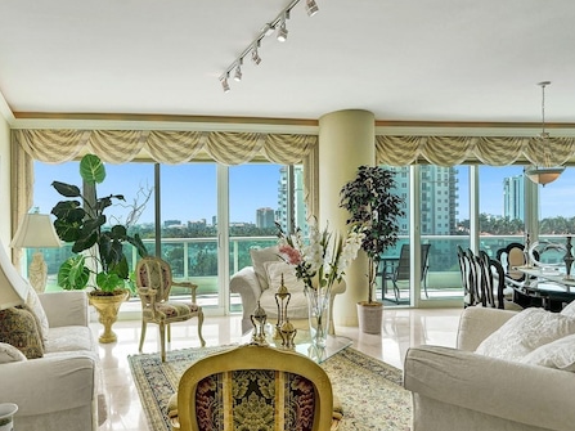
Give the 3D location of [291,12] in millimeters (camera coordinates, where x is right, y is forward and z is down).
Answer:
(18, 2992, -1319)

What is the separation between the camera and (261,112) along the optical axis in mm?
5652

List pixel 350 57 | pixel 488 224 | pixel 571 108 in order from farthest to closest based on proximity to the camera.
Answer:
1. pixel 488 224
2. pixel 571 108
3. pixel 350 57

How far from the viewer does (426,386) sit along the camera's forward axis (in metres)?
1.90

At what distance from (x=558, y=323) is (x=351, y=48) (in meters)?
2.40

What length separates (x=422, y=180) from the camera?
6.91 m

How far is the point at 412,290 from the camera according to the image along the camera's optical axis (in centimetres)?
680

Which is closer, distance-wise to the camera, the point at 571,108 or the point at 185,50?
the point at 185,50

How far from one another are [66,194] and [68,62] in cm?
189

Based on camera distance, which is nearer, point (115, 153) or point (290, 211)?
point (115, 153)

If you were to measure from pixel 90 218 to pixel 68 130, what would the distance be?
44.7 inches

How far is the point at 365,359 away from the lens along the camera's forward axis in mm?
4232

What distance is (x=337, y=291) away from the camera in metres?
4.38

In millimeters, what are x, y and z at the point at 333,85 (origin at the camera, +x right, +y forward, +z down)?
(449, 4617, -1292)

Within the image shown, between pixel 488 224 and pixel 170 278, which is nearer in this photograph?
pixel 170 278

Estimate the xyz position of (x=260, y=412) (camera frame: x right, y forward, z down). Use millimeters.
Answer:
(-81, 1314, 575)

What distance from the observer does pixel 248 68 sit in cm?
402

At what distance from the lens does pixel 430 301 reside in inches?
269

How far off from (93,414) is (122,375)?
6.67 ft

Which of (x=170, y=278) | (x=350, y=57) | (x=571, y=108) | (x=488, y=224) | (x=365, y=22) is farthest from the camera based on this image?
(x=488, y=224)

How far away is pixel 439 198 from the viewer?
275 inches

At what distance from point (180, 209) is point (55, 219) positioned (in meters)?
1.58

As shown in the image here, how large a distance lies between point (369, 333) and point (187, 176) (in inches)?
122
